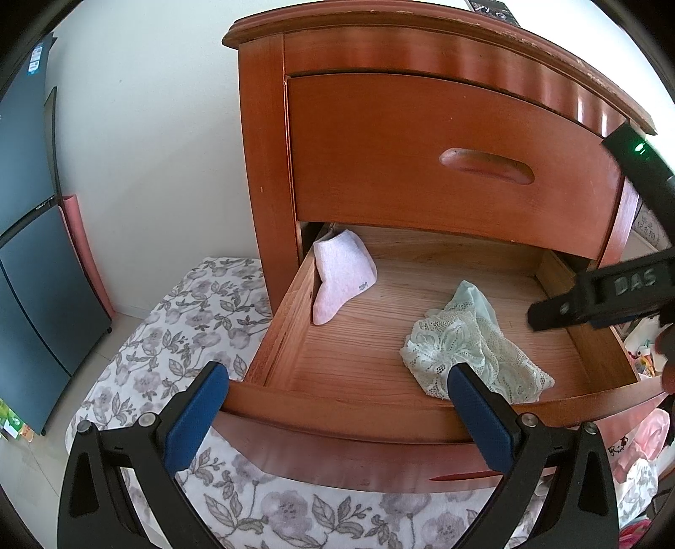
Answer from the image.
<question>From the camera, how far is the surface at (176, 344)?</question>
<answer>47.1 centimetres</answer>
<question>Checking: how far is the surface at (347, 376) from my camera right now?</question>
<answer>22.5 centimetres</answer>
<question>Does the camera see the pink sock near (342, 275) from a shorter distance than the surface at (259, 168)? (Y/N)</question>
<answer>N</answer>
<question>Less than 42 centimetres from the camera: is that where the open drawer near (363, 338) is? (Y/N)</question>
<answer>Y</answer>
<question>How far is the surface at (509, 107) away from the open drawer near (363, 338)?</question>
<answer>27.2 centimetres</answer>
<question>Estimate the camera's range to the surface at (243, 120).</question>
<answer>19.5 centimetres</answer>
